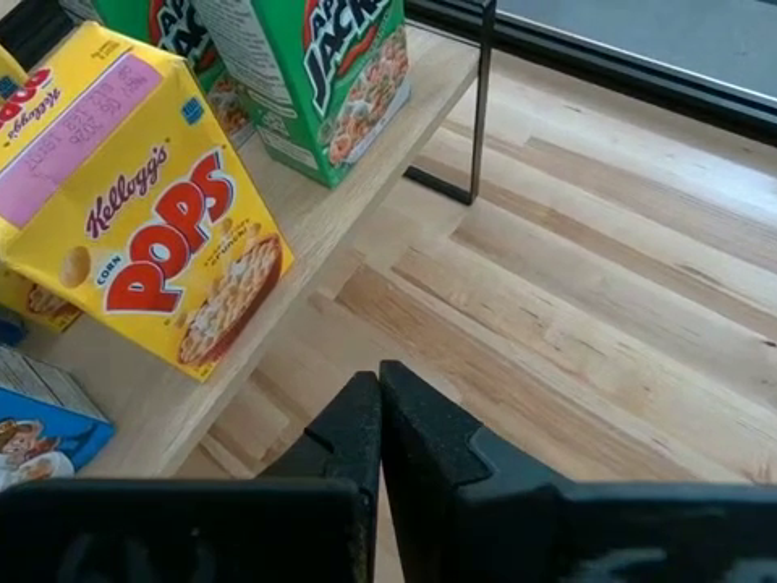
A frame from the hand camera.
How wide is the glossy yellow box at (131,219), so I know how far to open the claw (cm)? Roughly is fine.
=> My estimate is 7 cm.
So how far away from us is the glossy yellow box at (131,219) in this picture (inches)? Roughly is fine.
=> Its depth is about 6 in.
